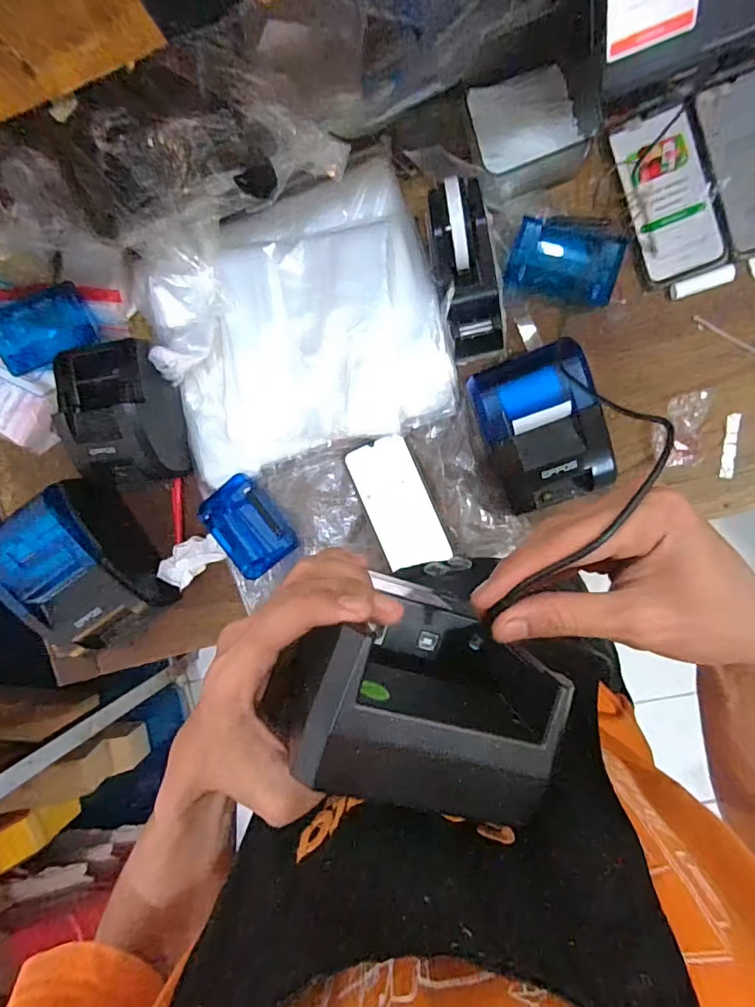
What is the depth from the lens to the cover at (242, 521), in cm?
58.3
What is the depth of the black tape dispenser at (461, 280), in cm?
49.5
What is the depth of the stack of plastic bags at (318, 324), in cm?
54.3
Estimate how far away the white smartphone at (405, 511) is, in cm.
56.4
